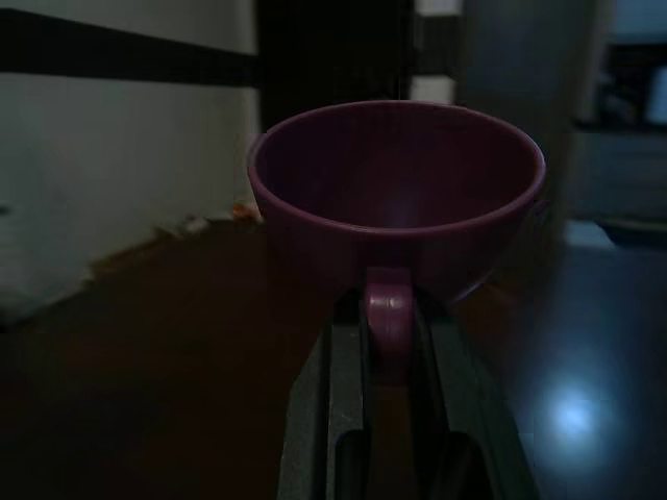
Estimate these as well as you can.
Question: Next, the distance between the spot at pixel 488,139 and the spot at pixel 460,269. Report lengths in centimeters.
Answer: About 5.9 centimeters.

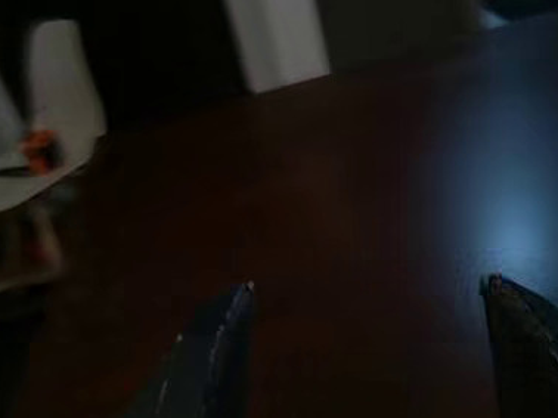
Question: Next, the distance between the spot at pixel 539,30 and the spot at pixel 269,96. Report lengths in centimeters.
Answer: About 37.1 centimeters.

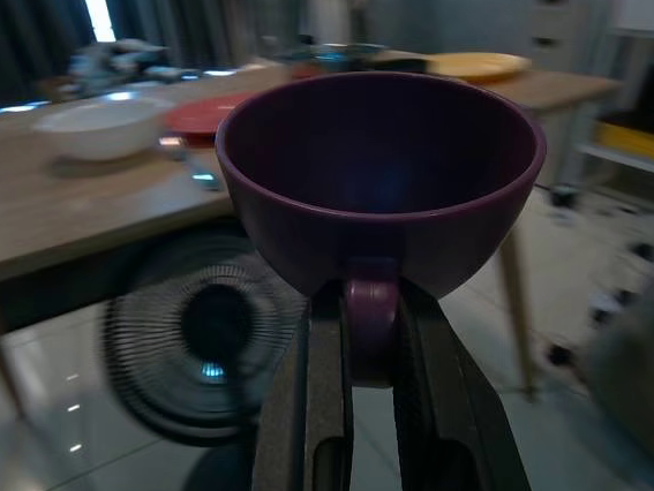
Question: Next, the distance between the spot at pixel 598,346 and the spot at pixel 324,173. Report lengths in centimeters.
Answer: About 96.0 centimeters.

